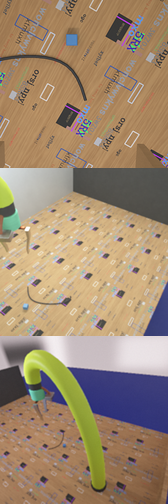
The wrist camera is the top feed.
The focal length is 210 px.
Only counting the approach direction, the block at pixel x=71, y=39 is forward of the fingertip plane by 10.8 in.
